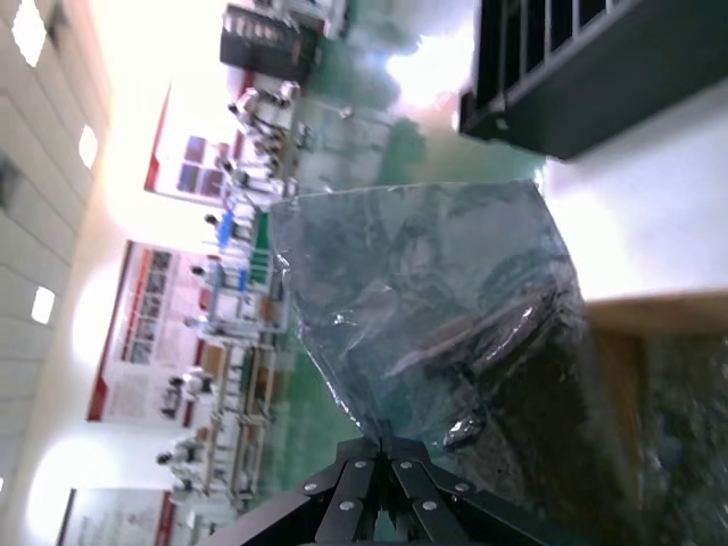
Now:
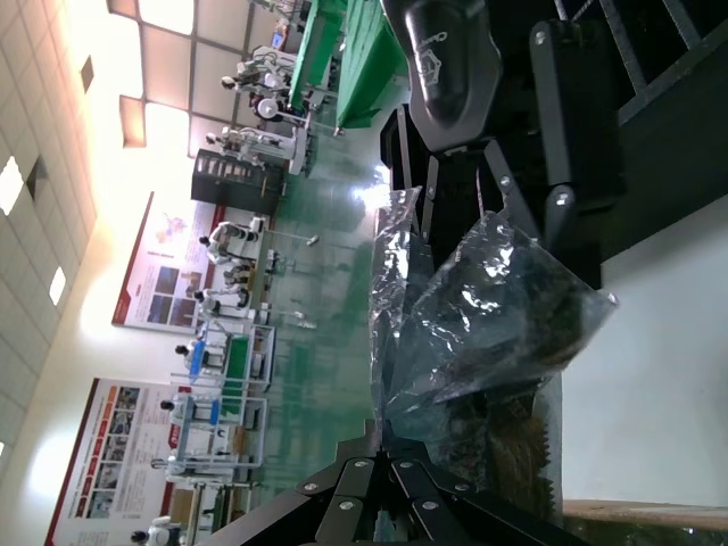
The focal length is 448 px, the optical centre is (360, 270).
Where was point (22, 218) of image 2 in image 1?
[46, 70]
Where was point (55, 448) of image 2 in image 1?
[97, 301]
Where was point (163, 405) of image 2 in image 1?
[194, 271]
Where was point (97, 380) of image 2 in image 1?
[131, 243]
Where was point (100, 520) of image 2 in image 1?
[141, 365]
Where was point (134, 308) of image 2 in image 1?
[164, 175]
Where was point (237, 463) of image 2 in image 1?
[263, 328]
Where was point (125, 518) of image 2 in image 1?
[163, 366]
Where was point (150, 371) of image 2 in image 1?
[181, 238]
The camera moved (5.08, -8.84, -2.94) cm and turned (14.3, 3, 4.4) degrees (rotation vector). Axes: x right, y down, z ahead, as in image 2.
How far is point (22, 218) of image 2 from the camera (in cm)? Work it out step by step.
In image 1: (46, 70)
Lens distortion: small
Corrected for the turn = (46, 70) rotated by (-14.3, -3, -4.4) degrees = (23, 212)
Disparity in y = 212 − 218 = -6 px, too small to triangulate
Depth by eye ≈ 534.5 cm
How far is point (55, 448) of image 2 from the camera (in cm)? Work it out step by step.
In image 1: (97, 301)
Lens distortion: small
Corrected for the turn = (97, 301) rotated by (-14.3, -3, -4.4) degrees = (56, 444)
Disparity in y = 444 − 448 = -4 px, too small to triangulate
Depth by eye ≈ 622.2 cm
